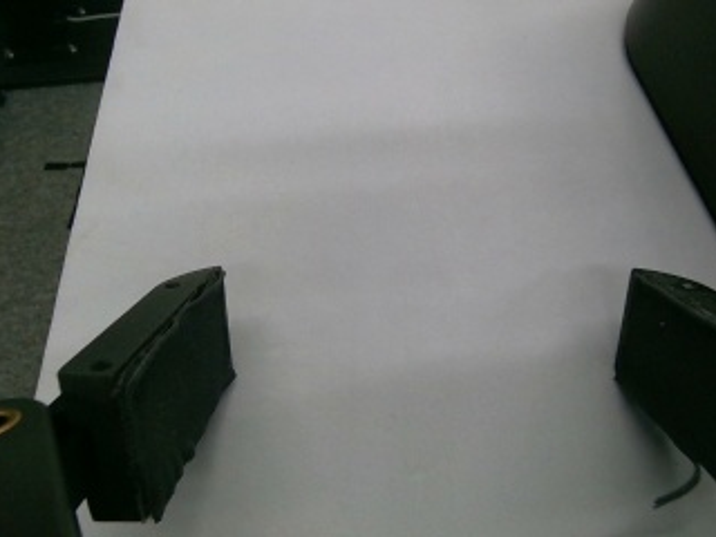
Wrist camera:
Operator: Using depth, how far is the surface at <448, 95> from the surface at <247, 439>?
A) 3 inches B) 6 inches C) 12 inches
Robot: B) 6 inches
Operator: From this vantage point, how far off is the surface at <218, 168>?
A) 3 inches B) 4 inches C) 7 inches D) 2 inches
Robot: C) 7 inches
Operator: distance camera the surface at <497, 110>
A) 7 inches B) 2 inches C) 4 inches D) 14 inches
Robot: A) 7 inches
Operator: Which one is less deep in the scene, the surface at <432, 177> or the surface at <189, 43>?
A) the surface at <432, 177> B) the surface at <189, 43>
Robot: A) the surface at <432, 177>
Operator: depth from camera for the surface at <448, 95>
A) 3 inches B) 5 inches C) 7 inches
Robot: C) 7 inches
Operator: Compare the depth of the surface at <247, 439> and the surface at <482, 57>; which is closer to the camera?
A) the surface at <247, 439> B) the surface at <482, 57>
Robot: A) the surface at <247, 439>
